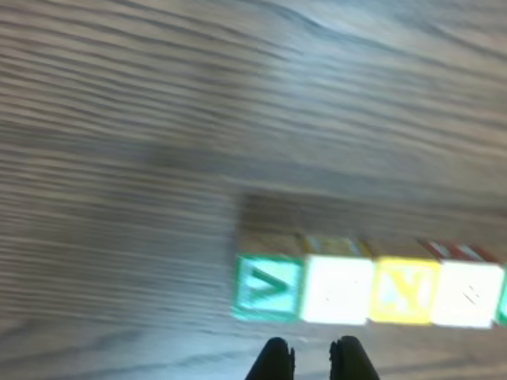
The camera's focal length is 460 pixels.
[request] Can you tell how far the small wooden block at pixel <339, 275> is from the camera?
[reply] Roughly 19.9 cm from the viewpoint.
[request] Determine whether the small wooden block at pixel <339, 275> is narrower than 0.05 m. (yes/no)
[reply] Yes
